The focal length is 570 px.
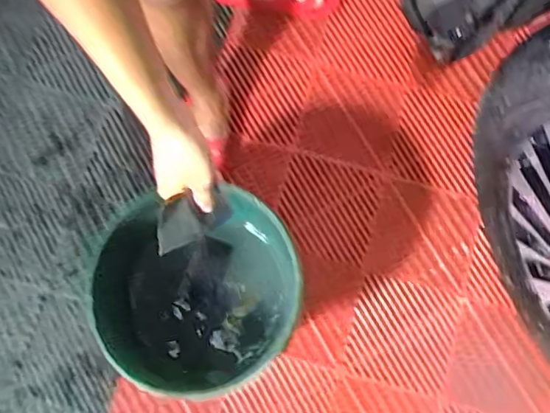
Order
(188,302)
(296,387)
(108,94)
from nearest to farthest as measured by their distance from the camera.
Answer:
(188,302) → (296,387) → (108,94)

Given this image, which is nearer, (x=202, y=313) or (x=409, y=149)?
(x=202, y=313)

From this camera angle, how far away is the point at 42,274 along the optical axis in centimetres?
112.0

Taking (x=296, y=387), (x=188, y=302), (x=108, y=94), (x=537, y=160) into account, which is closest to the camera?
(x=537, y=160)

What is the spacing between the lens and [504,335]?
111.8 centimetres

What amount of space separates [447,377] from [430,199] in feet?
1.154

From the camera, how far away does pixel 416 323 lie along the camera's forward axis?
1.141 m

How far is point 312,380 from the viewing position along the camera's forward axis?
3.608 ft

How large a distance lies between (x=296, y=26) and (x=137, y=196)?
49.1 cm

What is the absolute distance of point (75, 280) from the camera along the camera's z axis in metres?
1.084

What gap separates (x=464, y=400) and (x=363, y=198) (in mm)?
440

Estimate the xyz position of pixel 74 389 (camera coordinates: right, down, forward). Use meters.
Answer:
(-0.398, 0.363, 1.135)

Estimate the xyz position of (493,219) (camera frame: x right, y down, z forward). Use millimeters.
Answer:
(396, 23, 1037)

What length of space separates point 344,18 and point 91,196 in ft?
2.132

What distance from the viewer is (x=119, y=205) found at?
115.7 cm

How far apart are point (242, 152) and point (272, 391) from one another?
0.470 meters

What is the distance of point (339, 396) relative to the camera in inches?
43.09

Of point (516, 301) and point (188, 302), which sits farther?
point (516, 301)

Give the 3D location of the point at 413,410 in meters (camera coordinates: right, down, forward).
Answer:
(0.269, 0.394, 1.108)

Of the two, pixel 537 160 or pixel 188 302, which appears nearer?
pixel 537 160

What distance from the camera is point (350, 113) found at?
1.200 metres

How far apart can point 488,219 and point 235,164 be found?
1.592 ft

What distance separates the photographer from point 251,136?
1173mm
